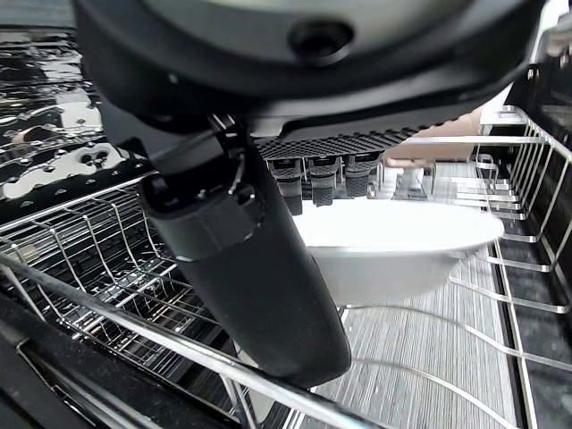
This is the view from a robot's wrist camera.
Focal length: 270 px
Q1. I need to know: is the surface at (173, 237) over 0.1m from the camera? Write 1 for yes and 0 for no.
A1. 0

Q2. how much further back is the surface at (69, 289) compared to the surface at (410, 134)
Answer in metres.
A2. About 0.072m.

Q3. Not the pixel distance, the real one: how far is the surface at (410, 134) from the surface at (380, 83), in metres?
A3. About 0.026m.

